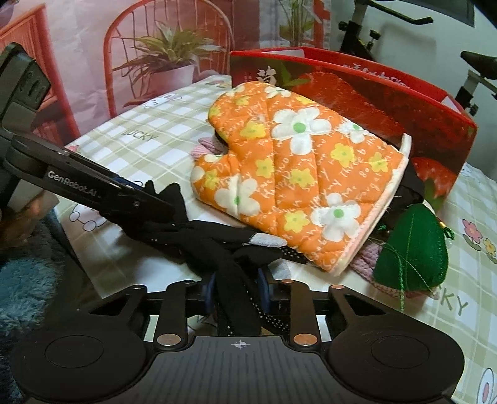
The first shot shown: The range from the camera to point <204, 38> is 54.8cm.
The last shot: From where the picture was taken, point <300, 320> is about 6.6cm away.
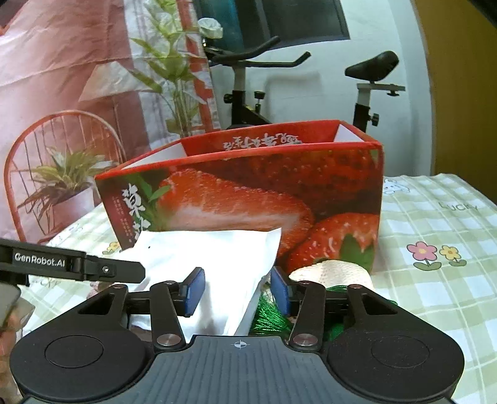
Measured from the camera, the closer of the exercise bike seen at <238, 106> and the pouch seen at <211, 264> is the pouch.
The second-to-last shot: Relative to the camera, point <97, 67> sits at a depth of 43.8cm.
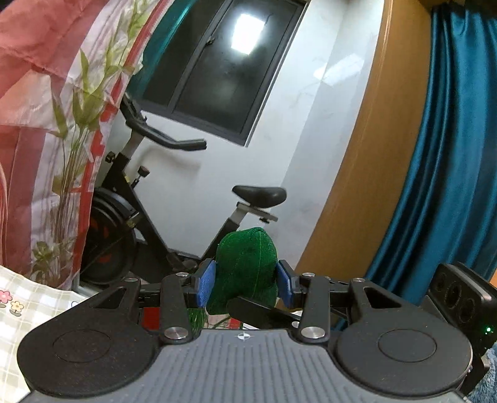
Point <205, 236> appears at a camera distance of 133.8cm.
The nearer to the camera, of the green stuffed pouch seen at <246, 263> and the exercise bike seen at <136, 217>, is the green stuffed pouch.
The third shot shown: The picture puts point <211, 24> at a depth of 118.4cm.
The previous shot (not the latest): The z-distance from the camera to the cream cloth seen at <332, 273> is 18.0cm.
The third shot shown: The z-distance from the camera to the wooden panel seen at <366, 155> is 74.6cm.
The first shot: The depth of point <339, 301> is 7.6cm.
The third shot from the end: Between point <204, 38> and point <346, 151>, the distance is 65.0cm.
